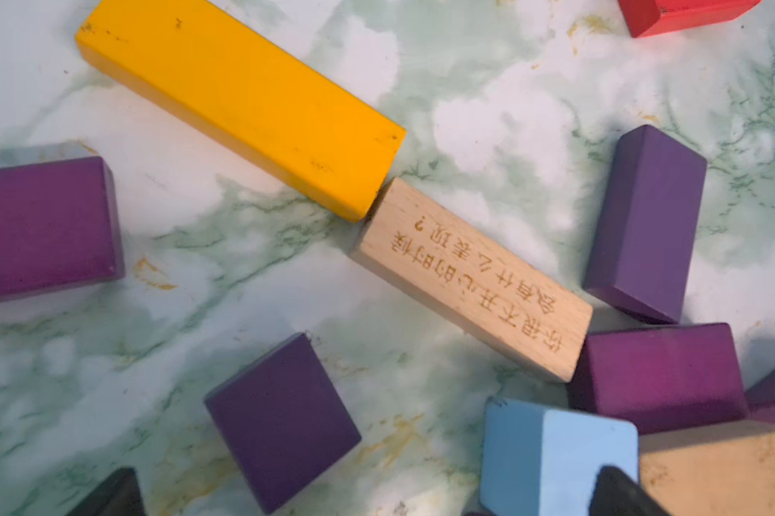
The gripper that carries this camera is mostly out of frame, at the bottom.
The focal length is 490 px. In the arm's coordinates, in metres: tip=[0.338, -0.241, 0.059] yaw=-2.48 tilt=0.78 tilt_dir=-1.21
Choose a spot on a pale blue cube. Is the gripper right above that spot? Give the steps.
Pale blue cube: at (543, 470)
Where the gripper would land: (320, 459)
Offset right in the image ≈ 0.054 m
Offset up in the image ≈ -0.003 m
Image right, in the arm's axes = (cos(yaw), sin(yaw)) = (cos(-2.48), sin(-2.48)) = (-0.789, -0.614)
Image up, in the arm's axes = (-sin(yaw), cos(yaw)) = (0.614, -0.789)
Move = offset right · image right + offset up · image up = 0.054 · (-0.789, -0.614) + (-0.003) · (0.614, -0.789) = (-0.044, -0.031) m
Goal = tip + move = (0.338, -0.241) + (-0.044, -0.031) = (0.294, -0.272) m
Distance to move = √((-0.044)² + (-0.031)²) = 0.054 m
Lined up (within 0.02 m)? 0.054 ≥ 0.02, so no
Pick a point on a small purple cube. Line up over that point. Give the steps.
Small purple cube: at (280, 423)
Where the gripper would land: (320, 459)
Offset right in the image ≈ -0.010 m
Offset up in the image ≈ 0.008 m
Image right, in the arm's axes = (cos(yaw), sin(yaw)) = (cos(-2.48), sin(-2.48)) = (-0.789, -0.614)
Image up, in the arm's axes = (-sin(yaw), cos(yaw)) = (0.614, -0.789)
Move = offset right · image right + offset up · image up = -0.010 · (-0.789, -0.614) + 0.008 · (0.614, -0.789) = (0.013, 0.000) m
Goal = tip + move = (0.338, -0.241) + (0.013, 0.000) = (0.351, -0.241) m
Distance to move = √(0.013² + 0.000²) = 0.013 m
Lined up to begin with (within 0.02 m)? 0.013 < 0.02, so yes
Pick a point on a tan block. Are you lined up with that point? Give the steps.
Tan block: at (466, 277)
Where the gripper would land: (320, 459)
Offset right in the image ≈ 0.044 m
Offset up in the image ≈ 0.045 m
Image right, in the arm's axes = (cos(yaw), sin(yaw)) = (cos(-2.48), sin(-2.48)) = (-0.789, -0.614)
Image up, in the arm's axes = (-sin(yaw), cos(yaw)) = (0.614, -0.789)
Move = offset right · image right + offset up · image up = 0.044 · (-0.789, -0.614) + 0.045 · (0.614, -0.789) = (-0.007, -0.063) m
Goal = tip + move = (0.338, -0.241) + (-0.007, -0.063) = (0.331, -0.304) m
Distance to move = √((-0.007)² + (-0.063)²) = 0.063 m
Lined up (within 0.02 m)? 0.063 ≥ 0.02, so no
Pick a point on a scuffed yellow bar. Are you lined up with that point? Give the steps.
Scuffed yellow bar: at (240, 86)
Where the gripper would land: (320, 459)
Offset right in the image ≈ -0.025 m
Offset up in the image ≈ 0.093 m
Image right, in the arm's axes = (cos(yaw), sin(yaw)) = (cos(-2.48), sin(-2.48)) = (-0.789, -0.614)
Image up, in the arm's axes = (-sin(yaw), cos(yaw)) = (0.614, -0.789)
Move = offset right · image right + offset up · image up = -0.025 · (-0.789, -0.614) + 0.093 · (0.614, -0.789) = (0.077, -0.058) m
Goal = tip + move = (0.338, -0.241) + (0.077, -0.058) = (0.415, -0.299) m
Distance to move = √(0.077² + (-0.058)²) = 0.096 m
Lined up (within 0.02 m)? 0.096 ≥ 0.02, so no
